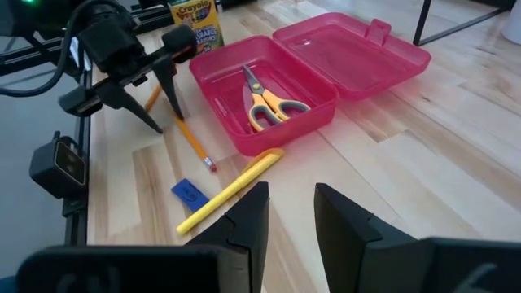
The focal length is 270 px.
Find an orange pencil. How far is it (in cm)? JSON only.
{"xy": [152, 98], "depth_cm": 42.5}
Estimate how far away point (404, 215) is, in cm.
23.5
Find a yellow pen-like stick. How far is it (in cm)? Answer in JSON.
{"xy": [266, 161], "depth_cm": 28.7}
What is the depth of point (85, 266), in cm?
3.5
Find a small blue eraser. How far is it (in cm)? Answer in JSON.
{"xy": [185, 190], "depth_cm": 28.0}
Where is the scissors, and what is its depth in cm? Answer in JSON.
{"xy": [270, 105], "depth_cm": 35.0}
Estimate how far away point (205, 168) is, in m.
0.308
